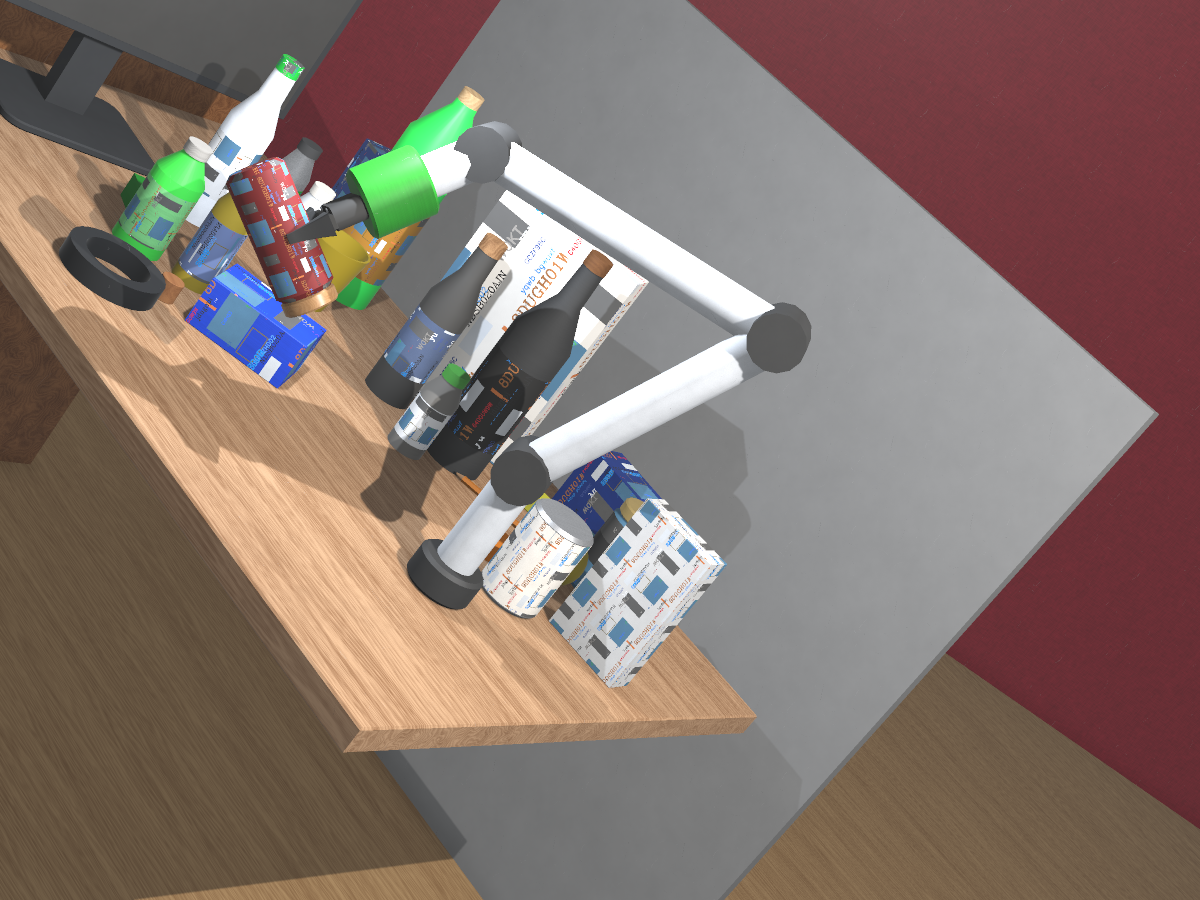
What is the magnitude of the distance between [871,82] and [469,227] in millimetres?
2036

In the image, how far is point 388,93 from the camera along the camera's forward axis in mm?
4653

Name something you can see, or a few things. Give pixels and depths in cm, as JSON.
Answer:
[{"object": "box", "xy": [254, 325], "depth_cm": 202.0}, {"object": "cylinder", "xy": [171, 288], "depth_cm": 202.5}]

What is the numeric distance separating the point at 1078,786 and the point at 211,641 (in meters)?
2.89

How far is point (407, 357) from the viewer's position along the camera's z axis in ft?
7.17

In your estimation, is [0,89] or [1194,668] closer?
[0,89]

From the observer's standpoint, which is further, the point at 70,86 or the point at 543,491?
the point at 70,86

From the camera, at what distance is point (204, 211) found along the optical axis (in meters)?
2.27

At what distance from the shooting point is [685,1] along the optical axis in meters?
2.69

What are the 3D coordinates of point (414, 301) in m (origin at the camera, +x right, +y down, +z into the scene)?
(-0.288, -0.231, 2.912)

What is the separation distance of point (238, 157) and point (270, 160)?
470mm

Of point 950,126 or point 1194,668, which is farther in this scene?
point 1194,668

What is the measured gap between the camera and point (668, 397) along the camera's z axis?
177.7 cm

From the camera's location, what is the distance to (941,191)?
471.4 centimetres

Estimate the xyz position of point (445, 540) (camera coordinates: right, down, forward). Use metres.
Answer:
(-0.154, 0.090, 1.868)

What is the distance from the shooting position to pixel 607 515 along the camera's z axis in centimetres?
221.4

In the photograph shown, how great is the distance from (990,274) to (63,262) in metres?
1.14

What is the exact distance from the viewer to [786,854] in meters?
3.49
